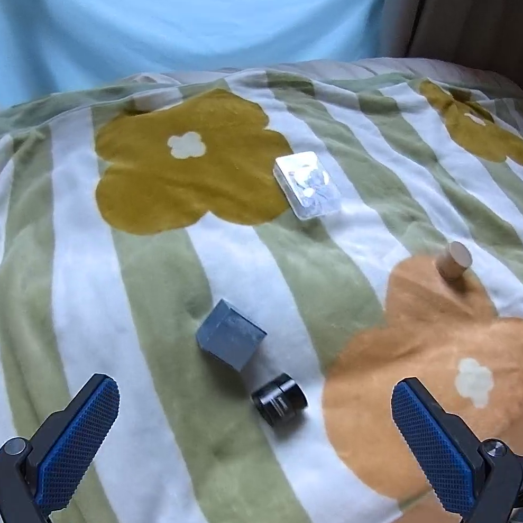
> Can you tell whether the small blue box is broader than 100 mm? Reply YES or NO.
NO.
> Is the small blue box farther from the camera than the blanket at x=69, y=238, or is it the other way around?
The blanket.
